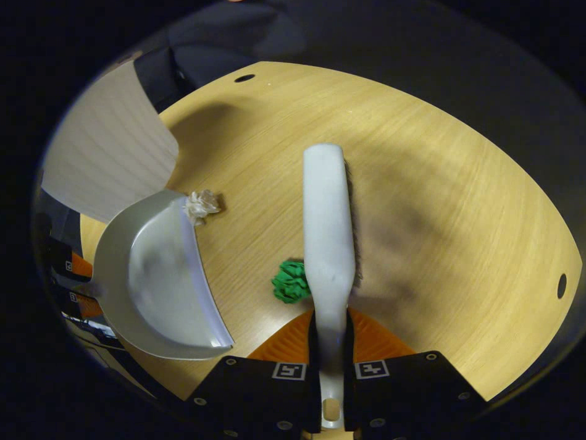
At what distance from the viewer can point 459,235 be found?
14.0cm

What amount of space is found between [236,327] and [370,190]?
0.198 m

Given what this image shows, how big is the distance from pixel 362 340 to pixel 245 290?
0.115m

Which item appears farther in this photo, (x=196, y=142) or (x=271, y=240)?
(x=196, y=142)

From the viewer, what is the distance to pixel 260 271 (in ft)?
0.560

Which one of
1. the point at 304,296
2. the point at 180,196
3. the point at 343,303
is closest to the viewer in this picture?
the point at 343,303

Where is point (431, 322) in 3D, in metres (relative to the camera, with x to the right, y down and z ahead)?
(0.118, 0.104, 0.120)

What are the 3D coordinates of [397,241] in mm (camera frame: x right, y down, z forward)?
(91, 21, 153)

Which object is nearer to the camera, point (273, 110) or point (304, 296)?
point (304, 296)

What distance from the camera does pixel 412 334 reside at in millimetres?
121

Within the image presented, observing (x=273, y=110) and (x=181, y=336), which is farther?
(x=273, y=110)

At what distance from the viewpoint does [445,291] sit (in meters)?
0.127

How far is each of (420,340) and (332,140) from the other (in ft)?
0.821

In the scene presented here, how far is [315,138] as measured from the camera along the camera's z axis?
21.0 cm

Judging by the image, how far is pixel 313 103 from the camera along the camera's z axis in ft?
0.779

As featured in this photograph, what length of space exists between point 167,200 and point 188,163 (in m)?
0.069

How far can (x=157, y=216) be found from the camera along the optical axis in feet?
0.730

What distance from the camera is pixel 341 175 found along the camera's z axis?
13.2cm

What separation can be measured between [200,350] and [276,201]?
7.96 inches

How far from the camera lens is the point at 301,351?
80 millimetres

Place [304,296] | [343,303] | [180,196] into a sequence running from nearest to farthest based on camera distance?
[343,303] → [304,296] → [180,196]

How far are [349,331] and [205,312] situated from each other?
145 millimetres

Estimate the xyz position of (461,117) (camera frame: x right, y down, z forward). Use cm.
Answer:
(22.2, -16.6, 16.0)
